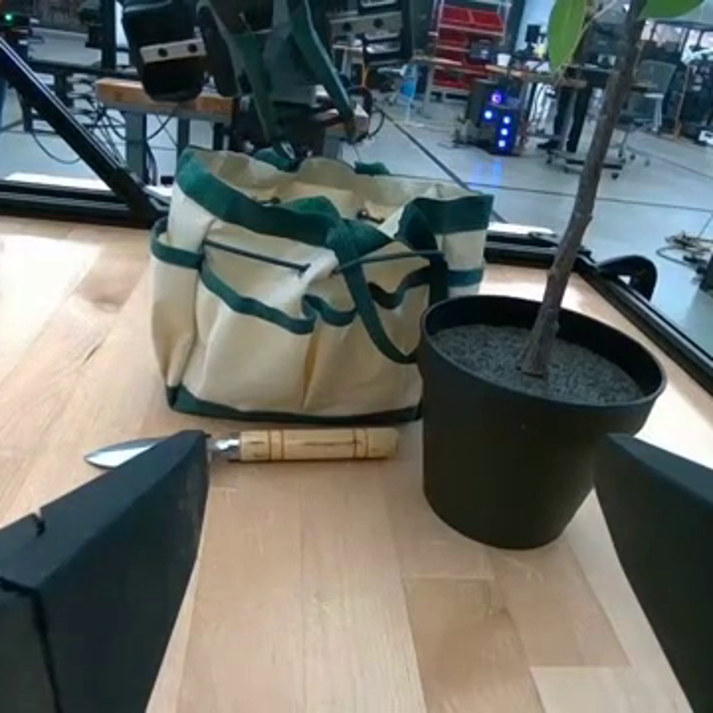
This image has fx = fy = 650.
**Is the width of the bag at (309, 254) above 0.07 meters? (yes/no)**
Yes.

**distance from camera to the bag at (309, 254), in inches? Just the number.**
13.2

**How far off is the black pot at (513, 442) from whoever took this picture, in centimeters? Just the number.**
28.6

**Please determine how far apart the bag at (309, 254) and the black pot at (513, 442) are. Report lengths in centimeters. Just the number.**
13.9

